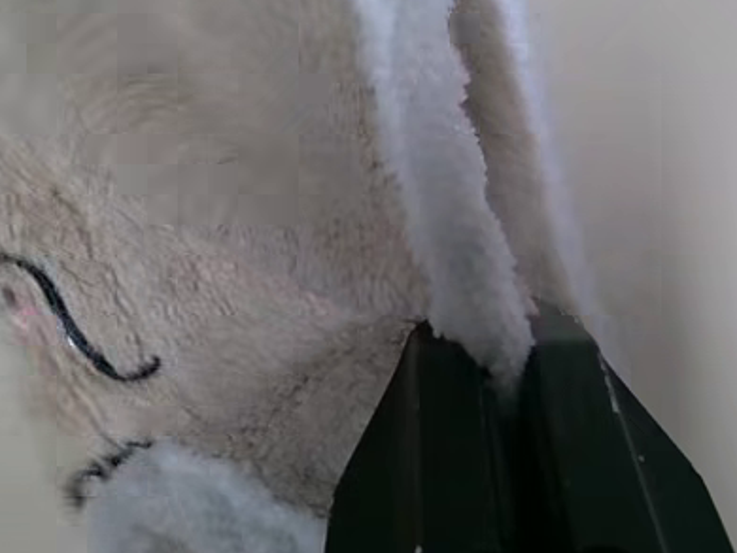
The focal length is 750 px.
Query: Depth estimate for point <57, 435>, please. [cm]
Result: 9.8 cm.
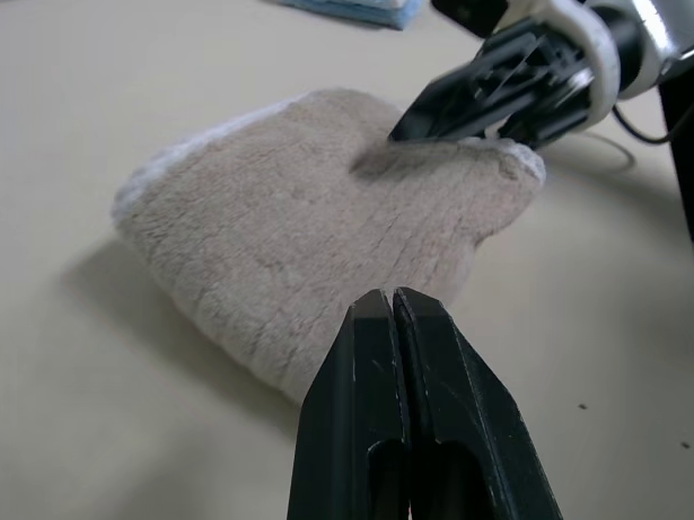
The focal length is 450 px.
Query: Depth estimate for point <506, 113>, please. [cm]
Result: 19.3 cm.
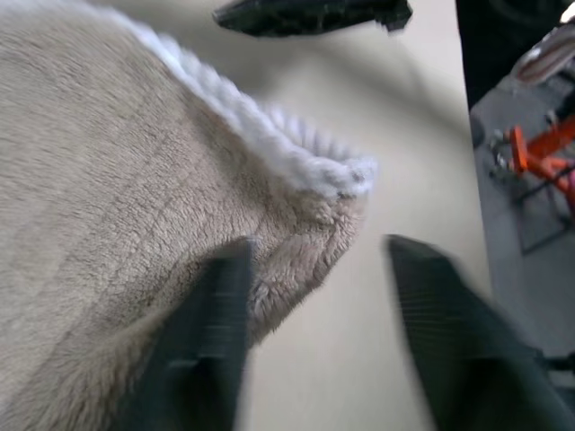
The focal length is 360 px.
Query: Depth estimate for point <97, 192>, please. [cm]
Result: 9.9 cm.
